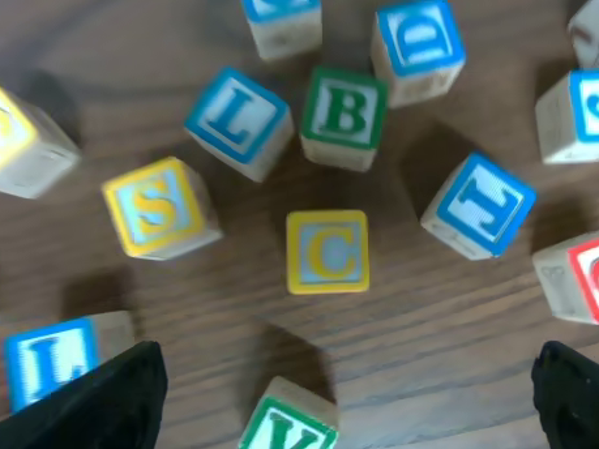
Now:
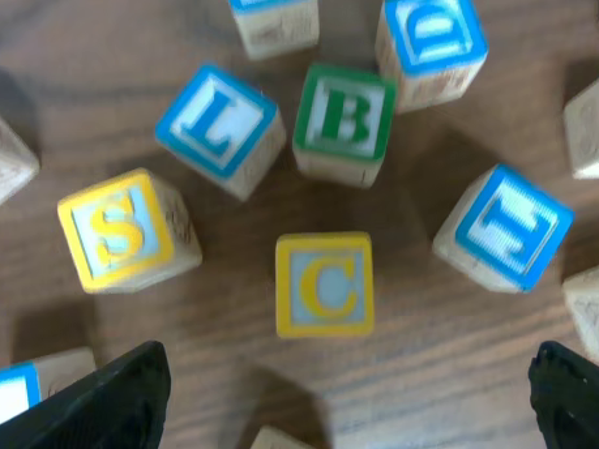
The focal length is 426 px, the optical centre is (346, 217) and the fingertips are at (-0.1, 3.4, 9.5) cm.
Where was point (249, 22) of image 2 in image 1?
[262, 32]
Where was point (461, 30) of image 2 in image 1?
[443, 38]
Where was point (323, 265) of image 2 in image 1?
[327, 235]
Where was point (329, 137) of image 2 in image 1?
[331, 128]
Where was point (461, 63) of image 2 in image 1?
[444, 66]
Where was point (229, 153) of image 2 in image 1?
[247, 142]
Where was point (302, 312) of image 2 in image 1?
[309, 273]
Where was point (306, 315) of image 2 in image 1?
[312, 275]
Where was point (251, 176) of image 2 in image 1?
[266, 162]
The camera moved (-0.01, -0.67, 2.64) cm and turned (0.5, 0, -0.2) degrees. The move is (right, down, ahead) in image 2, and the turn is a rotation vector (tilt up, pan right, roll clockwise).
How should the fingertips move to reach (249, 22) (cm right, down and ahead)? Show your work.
Match in image 1: (262, 32)
Lens distortion: small
Corrected for the turn = (262, 32) rotated by (-0.5, 0, 0.2) degrees = (263, 36)
Disparity in x = 263 - 249 = 14 px
Pixels from centre = 263 - 346 = -83 px
Depth = (focal length × move right - pixels from centre × move ahead) / disparity = (426 × (-0.01) - (-83) × 2.64) / 14 = (-4.26 - (-219.12)) / 14 = 214.86 / 14 = 15.3 cm
Right of the camera = (x - centre x) × depth / focal length = (249 - 346) × 15.3 / 426 = -3.5 cm
Down from the camera = (y - centre y) × depth / focal length = (22 - 217) × 15.3 / 426 = -7.0 cm
From the fingertips = (right, down, depth) - fingertips = (-3.5, -7.0, 15.3) - (-0.1, 3.4, 9.5) = (-3.4, -10.4, 5.8) cm
Would closing now pinch that exact spot? no
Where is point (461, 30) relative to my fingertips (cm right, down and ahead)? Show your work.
Match in image 1: (443, 38)
Lens distortion: small
Corrected for the turn = (443, 38) rotated by (-0.5, 0, 0.2) degrees = (443, 43)
Disparity in x = 443 - 461 = -18 px
Pixels from centre = 443 - 346 = 97 px
Depth = (focal length × move right - pixels from centre × move ahead) / disparity = (426 × (-0.01) - 97 × 2.64) / (-18) = (-4.26 - 256.08) / (-18) = -260.34 / (-18) = 14.5 cm
Right of the camera = (x - centre x) × depth / focal length = (461 - 346) × 14.5 / 426 = 3.9 cm
Down from the camera = (y - centre y) × depth / focal length = (30 - 217) × 14.5 / 426 = -6.4 cm
From the fingertips = (right, down, depth) - fingertips = (3.9, -6.4, 14.5) - (-0.1, 3.4, 9.5) = (4.0, -9.8, 5.0) cm
Would closing now pinch that exact spot? no
